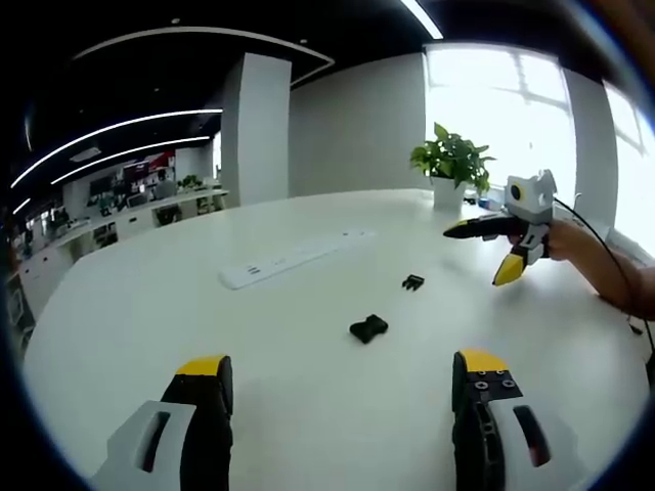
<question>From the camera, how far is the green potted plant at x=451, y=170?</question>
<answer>Close to 70.8 centimeters.</answer>
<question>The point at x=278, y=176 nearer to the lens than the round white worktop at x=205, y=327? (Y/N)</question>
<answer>N</answer>
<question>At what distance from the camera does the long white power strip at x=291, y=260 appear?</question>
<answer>It's roughly 30.7 centimeters from the lens.</answer>
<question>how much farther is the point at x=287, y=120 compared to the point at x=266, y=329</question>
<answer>Estimated 209.4 centimeters.</answer>
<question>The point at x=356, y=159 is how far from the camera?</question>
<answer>Estimated at 266.7 centimeters.</answer>
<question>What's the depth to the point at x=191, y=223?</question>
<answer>It's roughly 55.9 centimeters from the lens.</answer>
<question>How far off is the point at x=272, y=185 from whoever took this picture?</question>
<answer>250.5 centimeters or so.</answer>
